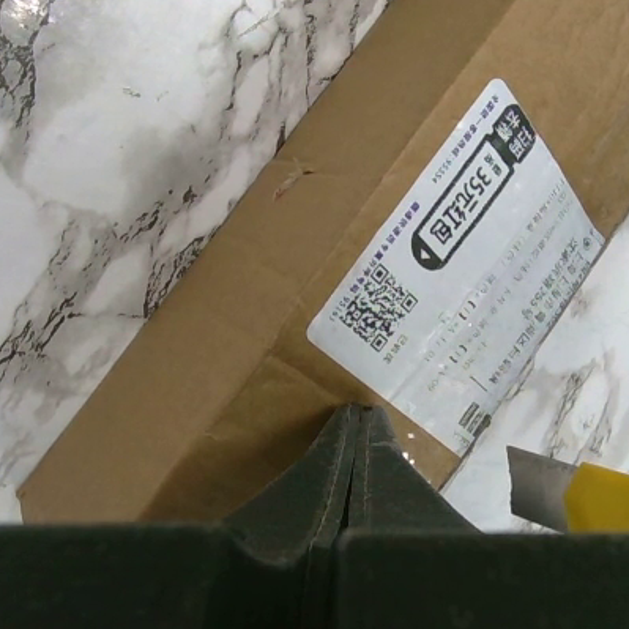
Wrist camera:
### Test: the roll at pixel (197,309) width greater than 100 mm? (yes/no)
I can't spot any roll.

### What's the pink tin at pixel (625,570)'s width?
I can't see the pink tin here.

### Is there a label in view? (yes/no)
yes

